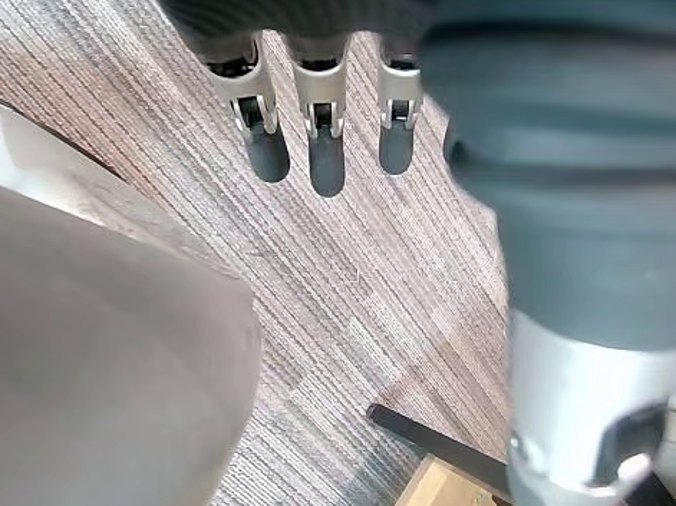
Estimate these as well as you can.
For this photo, is point x=442, y=297 or point x=218, y=73 closer to the camera?
point x=218, y=73

distance camera point x=52, y=214
[mm]
roughly 120 millimetres

Checking: how far is point x=13, y=215 from my camera right now in mm?
roughly 106 millimetres

As seen in the photo, which lies farther from the camera: point x=327, y=63 or point x=127, y=2?
point x=127, y=2

How far are point x=13, y=215 and point x=218, y=73 from each other in mm?
roughly 62 millimetres

Tell me the distance from the viewpoint to point x=619, y=406. [mm]
roughly 61 millimetres

Judging from the image, how far is point x=327, y=63 from point x=619, y=406 in mm?
roughly 103 millimetres

